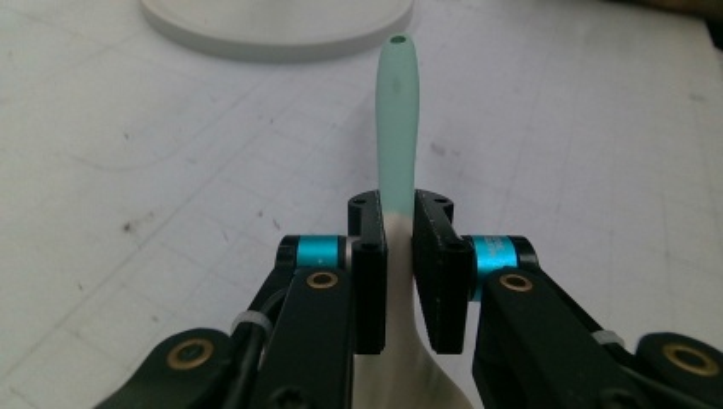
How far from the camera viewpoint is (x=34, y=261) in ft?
0.450

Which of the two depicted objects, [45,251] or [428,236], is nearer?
[428,236]

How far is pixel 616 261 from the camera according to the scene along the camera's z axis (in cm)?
15.9

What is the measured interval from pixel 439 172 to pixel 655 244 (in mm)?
103

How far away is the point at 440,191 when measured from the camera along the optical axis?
0.176m

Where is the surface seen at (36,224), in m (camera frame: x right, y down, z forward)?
(-0.130, 0.008, 0.147)

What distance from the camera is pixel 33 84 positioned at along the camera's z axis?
201mm

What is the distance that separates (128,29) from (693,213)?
34.8cm

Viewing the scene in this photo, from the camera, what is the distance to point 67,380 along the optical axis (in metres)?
0.114

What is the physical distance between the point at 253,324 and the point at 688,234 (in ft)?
0.667

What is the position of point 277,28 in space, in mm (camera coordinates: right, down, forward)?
(-55, -115, 239)

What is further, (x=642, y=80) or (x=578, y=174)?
(x=642, y=80)

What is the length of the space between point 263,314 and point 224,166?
0.122 m

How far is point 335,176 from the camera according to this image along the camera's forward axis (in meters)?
0.176

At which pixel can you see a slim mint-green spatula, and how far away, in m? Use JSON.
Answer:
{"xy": [396, 120], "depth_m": 0.129}

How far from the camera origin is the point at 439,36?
0.275 m

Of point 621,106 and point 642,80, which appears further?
point 642,80

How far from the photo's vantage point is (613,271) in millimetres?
156
